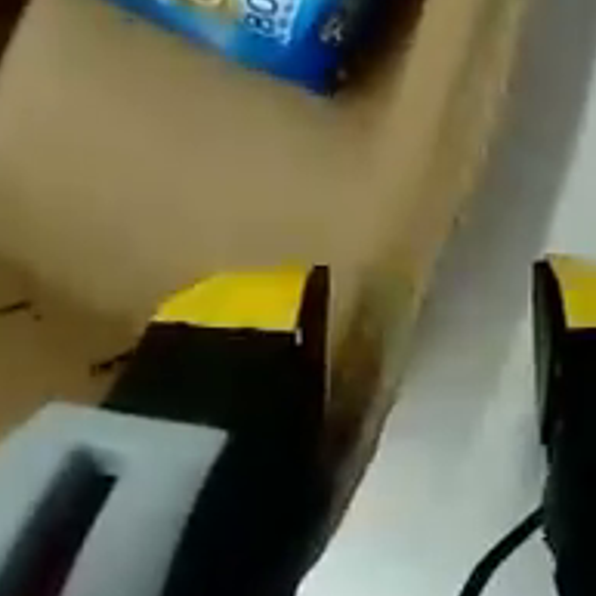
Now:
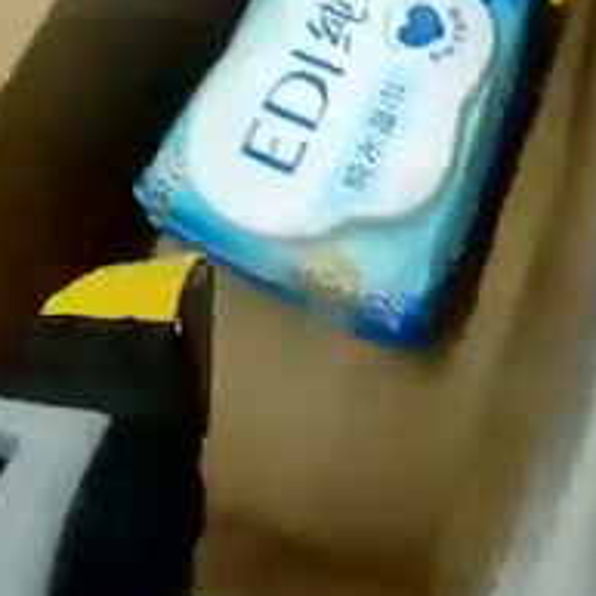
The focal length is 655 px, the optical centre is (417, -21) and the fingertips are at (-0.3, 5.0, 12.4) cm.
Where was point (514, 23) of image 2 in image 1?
out of view
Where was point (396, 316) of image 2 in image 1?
[288, 25]
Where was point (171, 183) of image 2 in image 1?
out of view
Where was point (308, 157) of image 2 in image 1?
out of view
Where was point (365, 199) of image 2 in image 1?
out of view
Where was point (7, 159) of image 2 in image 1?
out of view
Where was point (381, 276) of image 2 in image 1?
out of view
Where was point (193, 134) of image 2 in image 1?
out of view
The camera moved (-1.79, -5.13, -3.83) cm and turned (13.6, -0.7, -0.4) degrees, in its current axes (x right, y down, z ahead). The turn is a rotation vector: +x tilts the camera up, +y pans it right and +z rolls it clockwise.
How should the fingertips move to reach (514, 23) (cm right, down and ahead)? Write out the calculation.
Match in image 1: out of view, so can't triangulate
Depth ≈ 20.2 cm
Right of the camera = (x - centre x) × depth / focal length = (514 - 417) × 20.2 / 655 = 3.0 cm
Down from the camera = (y - centre y) × depth / focal length = (23 - (-21)) × 20.2 / 655 = 1.4 cm
Offset = (right, down, depth) - fingertips = (3.0, 1.4, 20.2) - (-0.3, 5.0, 12.4) = (3.3, -3.6, 7.8) cm
Would closing now pinch that exact spot? no
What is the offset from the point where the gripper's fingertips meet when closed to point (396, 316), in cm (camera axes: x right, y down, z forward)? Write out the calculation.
Match in image 1: (288, 25)
Lens distortion: too large to triangulate
Depth ≈ 15.5 cm
Right of the camera ≈ -0.5 cm
Down from the camera ≈ 8.8 cm
Offset = (right, down, depth) - fingertips = (-0.5, 8.8, 15.5) - (-0.3, 5.0, 12.4) = (-0.2, 3.8, 3.1) cm
Would closing now pinch that exact spot? no
